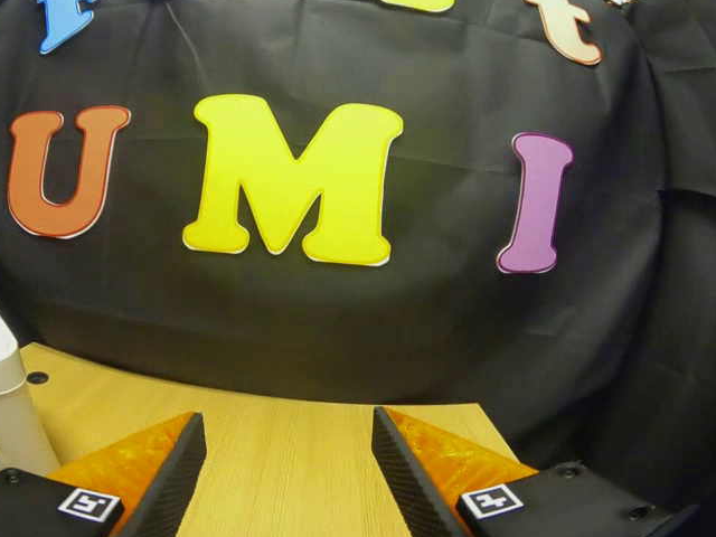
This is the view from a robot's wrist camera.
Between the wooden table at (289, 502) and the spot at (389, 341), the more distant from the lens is the spot at (389, 341).
